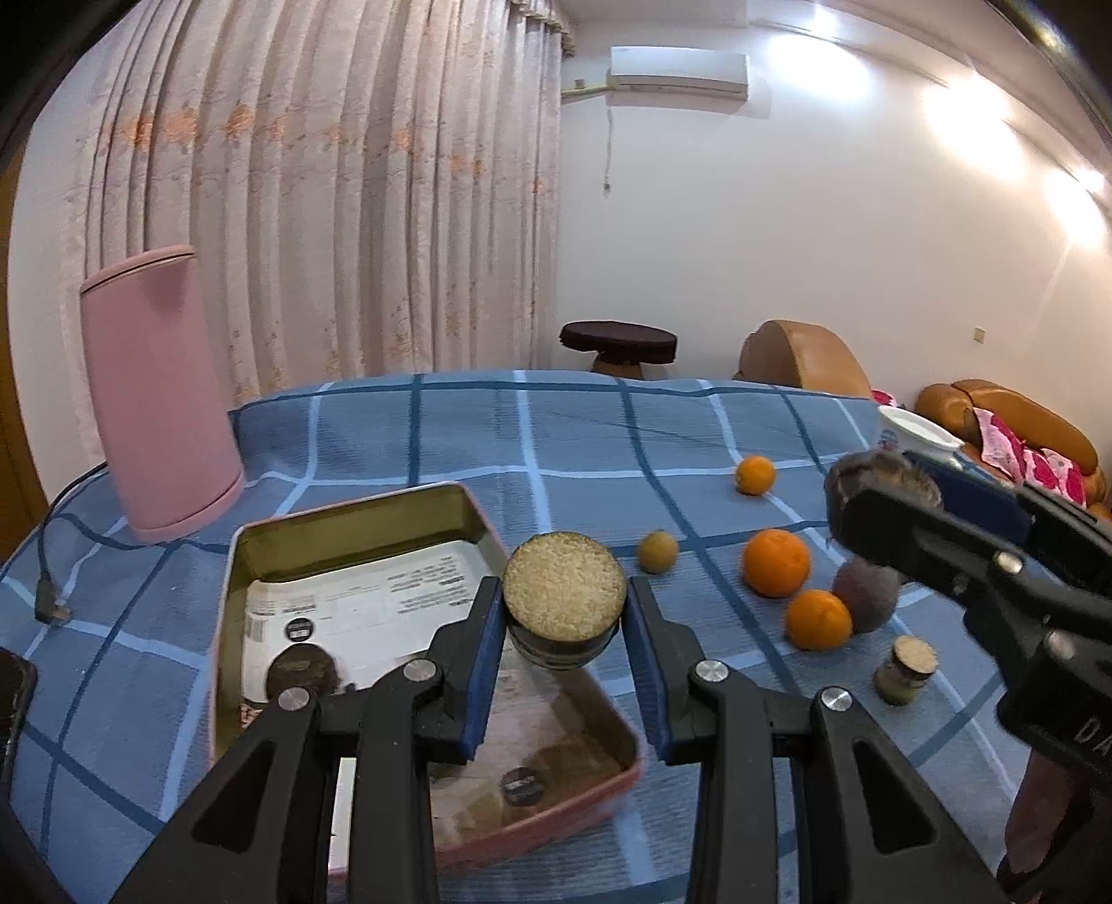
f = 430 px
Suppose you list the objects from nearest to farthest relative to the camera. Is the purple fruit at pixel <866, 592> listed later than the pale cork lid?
yes
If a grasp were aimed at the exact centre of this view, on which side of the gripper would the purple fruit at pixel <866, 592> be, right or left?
right
